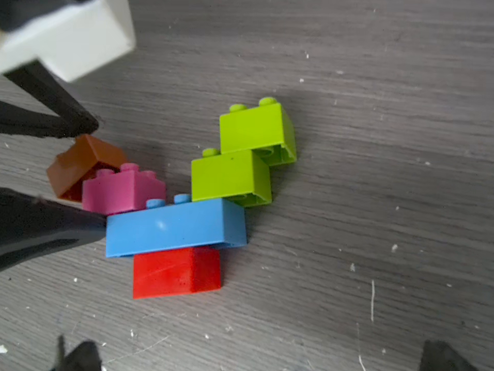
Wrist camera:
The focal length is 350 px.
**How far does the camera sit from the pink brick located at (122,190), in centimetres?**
Its depth is about 18 cm.

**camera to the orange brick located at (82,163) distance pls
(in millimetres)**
It's about 186 mm away.

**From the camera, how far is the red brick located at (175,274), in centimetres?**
Roughly 16 cm from the viewpoint.

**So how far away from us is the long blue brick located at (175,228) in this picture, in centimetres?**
That's 16 cm.

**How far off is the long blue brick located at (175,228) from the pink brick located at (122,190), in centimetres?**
Roughly 4 cm.

